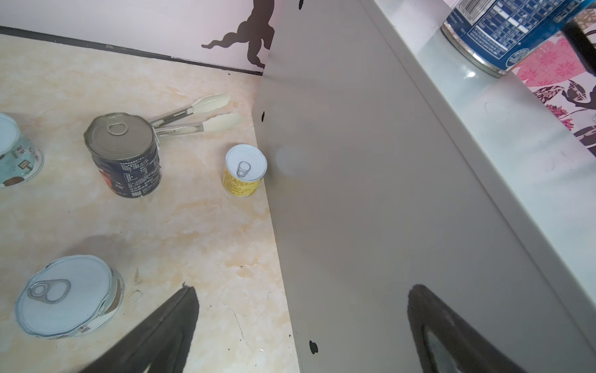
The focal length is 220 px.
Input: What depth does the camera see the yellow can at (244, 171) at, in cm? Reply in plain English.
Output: Depth: 39.6 cm.
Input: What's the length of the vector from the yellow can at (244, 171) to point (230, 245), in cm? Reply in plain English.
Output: About 12.1 cm, straight-line.
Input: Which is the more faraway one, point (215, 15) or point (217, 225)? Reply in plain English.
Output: I'd go with point (215, 15).
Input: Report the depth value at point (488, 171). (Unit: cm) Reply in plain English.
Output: 11.5 cm, roughly.
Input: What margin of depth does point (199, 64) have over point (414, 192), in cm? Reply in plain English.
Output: Close to 42.0 cm.
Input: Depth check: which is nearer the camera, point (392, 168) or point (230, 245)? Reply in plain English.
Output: Pretty sure it's point (392, 168).
